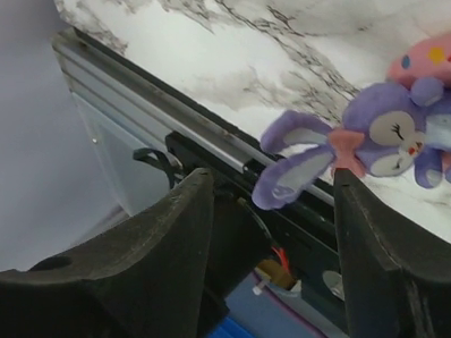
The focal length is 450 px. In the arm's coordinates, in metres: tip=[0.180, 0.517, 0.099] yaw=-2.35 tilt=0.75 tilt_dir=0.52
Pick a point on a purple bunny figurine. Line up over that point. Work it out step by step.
Purple bunny figurine: pixel (380, 138)
Spot straight below the gripper: (310, 146)
Gap right in the picture ≈ 0.018 m
Gap up in the picture ≈ 0.006 m
Picture right, in the arm's axes = (cos(yaw), sin(yaw)) = (cos(-2.35), sin(-2.35)) = (-0.703, -0.711)
Picture up, in the arm's axes = (-sin(yaw), cos(yaw)) = (0.711, -0.703)
Move = gap right · picture right + gap up · picture up = 0.018 · (-0.703, -0.711) + 0.006 · (0.711, -0.703) = (-0.008, -0.017) m
Target = tip + move = (0.180, 0.517) + (-0.008, -0.017) = (0.172, 0.500) m
Length of the move = √((-0.008)² + (-0.017)²) = 0.019 m
Lined up to begin with (within 0.02 m)? 0.019 < 0.02, so yes
